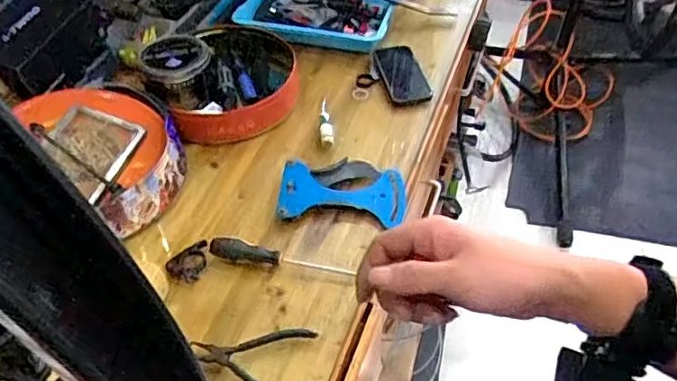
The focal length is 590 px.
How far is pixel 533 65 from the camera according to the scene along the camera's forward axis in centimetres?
241.6

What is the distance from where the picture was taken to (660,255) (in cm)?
197.5

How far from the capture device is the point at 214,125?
1.001 metres

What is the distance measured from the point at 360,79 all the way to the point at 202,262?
0.482 metres

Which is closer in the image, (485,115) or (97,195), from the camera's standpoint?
(97,195)

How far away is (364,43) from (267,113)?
0.295 metres

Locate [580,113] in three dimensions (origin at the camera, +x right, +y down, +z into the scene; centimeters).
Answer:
(94.4, -29.9, 227.2)

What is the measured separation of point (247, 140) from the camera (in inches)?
40.10

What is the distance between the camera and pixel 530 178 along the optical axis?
2105 mm

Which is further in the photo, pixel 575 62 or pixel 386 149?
pixel 575 62

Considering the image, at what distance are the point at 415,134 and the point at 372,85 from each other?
0.418ft

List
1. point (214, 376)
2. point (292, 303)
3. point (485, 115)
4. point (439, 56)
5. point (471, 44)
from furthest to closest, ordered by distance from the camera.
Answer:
point (485, 115)
point (471, 44)
point (439, 56)
point (292, 303)
point (214, 376)

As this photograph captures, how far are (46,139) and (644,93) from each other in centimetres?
240.7

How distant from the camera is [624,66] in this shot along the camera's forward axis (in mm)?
2552

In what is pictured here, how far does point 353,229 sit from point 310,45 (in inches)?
19.06

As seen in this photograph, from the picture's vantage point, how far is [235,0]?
124.1cm

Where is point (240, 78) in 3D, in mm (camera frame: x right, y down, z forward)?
(-185, -211, 1115)

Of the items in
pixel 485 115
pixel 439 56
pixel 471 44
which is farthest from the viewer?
pixel 485 115

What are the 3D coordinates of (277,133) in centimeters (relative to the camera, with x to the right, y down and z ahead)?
(-10.7, -9.9, 102.9)

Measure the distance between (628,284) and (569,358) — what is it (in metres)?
0.072

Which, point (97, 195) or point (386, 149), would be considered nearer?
point (97, 195)

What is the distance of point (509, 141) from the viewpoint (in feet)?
7.703

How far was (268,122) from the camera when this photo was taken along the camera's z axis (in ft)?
3.354
